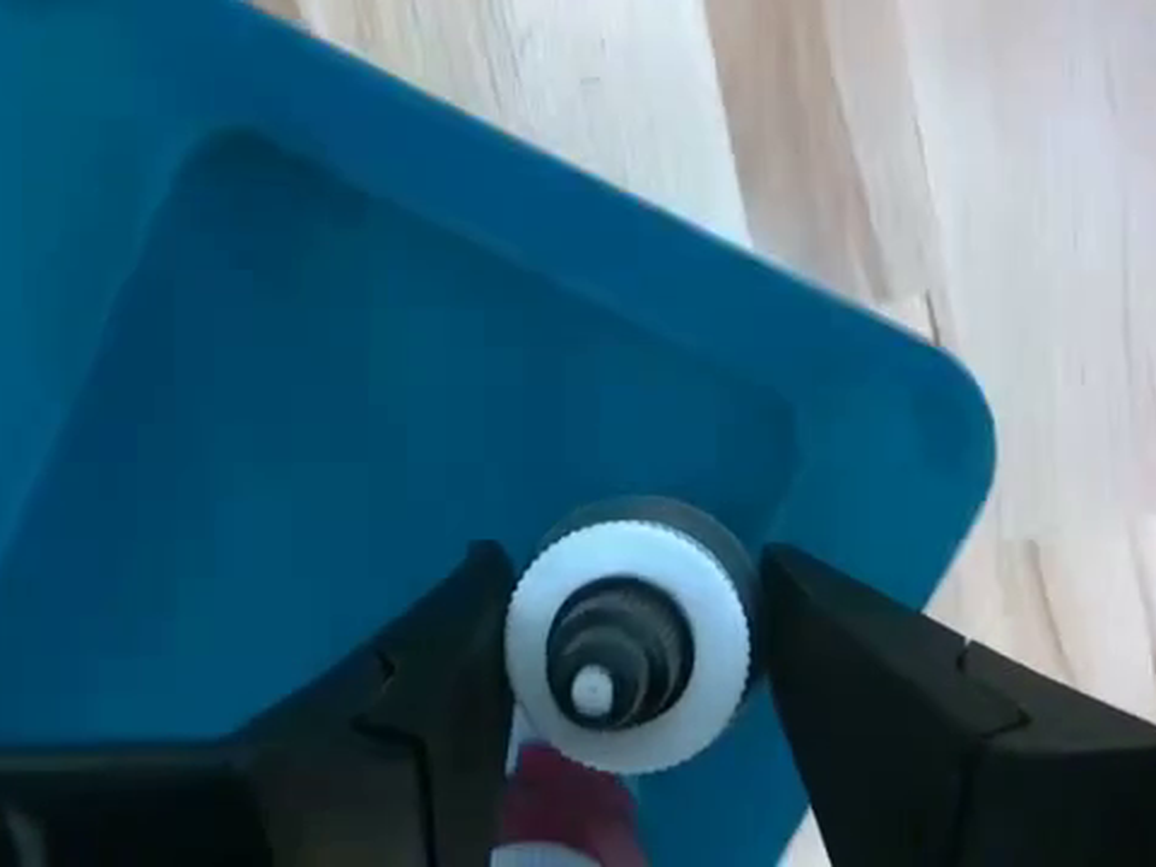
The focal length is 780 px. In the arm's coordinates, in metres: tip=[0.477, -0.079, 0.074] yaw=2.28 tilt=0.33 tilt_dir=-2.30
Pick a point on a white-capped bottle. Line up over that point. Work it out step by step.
White-capped bottle: pixel (629, 637)
Where the gripper would land: (640, 572)
Gap right in the picture ≈ -0.002 m
Gap up in the picture ≈ -0.001 m
Picture right, in the arm's axes = (cos(yaw), sin(yaw)) = (cos(2.28), sin(2.28)) = (-0.651, 0.759)
Picture up, in the arm's axes = (-sin(yaw), cos(yaw)) = (-0.759, -0.651)
Move = gap right · picture right + gap up · picture up = -0.002 · (-0.651, 0.759) + (-0.001) · (-0.759, -0.651) = (0.002, -0.001) m
Goal = tip + move = (0.477, -0.079) + (0.002, -0.001) = (0.479, -0.080) m
Distance to move = √(0.002² + (-0.001)²) = 0.002 m
Already lined up (within 0.02 m)? 0.002 < 0.02, so yes
